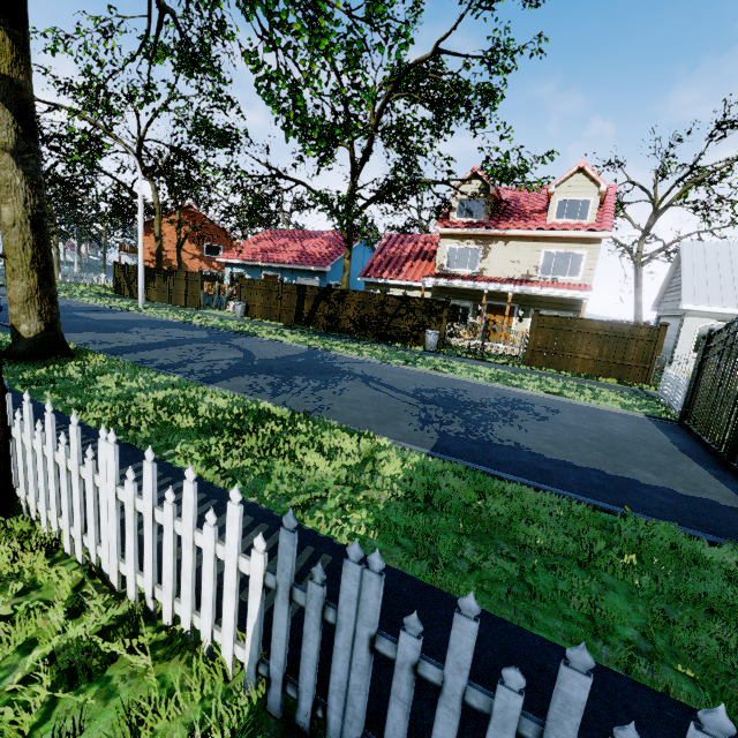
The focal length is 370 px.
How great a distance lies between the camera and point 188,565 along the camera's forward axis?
2234mm

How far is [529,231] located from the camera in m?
18.5

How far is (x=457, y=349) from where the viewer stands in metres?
18.0

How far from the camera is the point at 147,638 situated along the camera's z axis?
2375 millimetres

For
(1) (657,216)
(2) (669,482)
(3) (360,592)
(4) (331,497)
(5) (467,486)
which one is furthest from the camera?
(1) (657,216)

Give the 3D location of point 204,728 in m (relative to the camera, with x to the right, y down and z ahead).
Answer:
(-0.86, 1.88, 1.93)

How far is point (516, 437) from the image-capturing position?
290 inches

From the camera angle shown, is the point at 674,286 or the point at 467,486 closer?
the point at 467,486

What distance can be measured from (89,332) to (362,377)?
10.1 m

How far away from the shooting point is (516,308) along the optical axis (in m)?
19.7

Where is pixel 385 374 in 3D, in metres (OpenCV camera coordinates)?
(0.54, 0.17, 11.95)

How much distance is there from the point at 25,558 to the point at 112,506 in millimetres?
848

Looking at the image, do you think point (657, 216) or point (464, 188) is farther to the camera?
point (657, 216)

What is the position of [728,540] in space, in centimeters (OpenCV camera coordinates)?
(420, 200, 432)

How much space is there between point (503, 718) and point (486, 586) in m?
1.86

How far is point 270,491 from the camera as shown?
167 inches

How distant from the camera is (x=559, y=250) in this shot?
18.4 meters

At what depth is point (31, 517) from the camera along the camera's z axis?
323 cm

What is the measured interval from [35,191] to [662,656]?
12.7 m

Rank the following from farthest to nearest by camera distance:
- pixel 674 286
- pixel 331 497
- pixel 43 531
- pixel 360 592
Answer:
pixel 674 286 → pixel 331 497 → pixel 43 531 → pixel 360 592

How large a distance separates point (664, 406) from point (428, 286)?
13.5 metres

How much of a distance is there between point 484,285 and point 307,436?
15112mm

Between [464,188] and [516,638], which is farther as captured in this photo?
[464,188]
